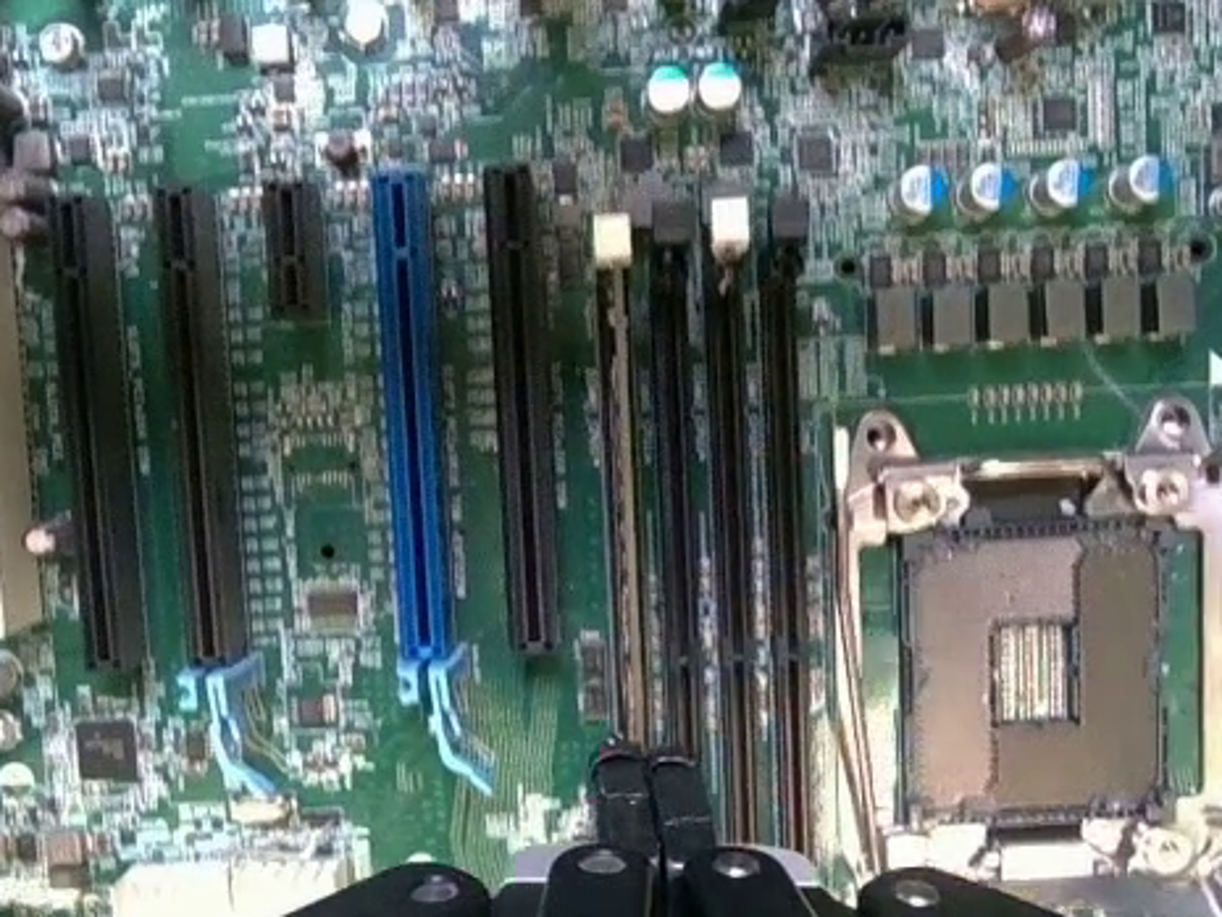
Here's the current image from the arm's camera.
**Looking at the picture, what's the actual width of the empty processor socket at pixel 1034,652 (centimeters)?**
That'd be about 4.9 centimeters.

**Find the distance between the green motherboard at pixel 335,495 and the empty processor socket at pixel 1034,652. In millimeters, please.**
About 138 millimeters.

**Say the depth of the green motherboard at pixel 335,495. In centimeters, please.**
Roughly 20.1 centimeters.

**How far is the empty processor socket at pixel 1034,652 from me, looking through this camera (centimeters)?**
19.8 centimeters or so.

